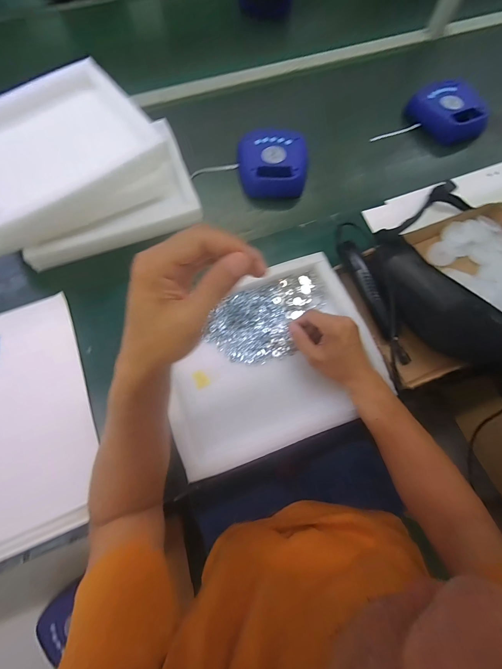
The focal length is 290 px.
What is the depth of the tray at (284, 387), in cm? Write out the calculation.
Opposite edges: (168, 415), (371, 333)
Physical size ≈ 37.5 cm
Size in pixels = √((371 - 168)² + (415 - 333)²) = 219 px
Depth = focal length × physical size / size in pixels = 290 × 37.5 / 219 = 49.7 cm
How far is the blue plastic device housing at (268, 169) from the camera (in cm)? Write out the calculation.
Opposite edges: (272, 129), (272, 200)
Physical size ≈ 16.6 cm
Size in pixels = 200 - 129 = 71 px
Depth = focal length × physical size / size in pixels = 290 × 16.6 / 71 = 67.8 cm
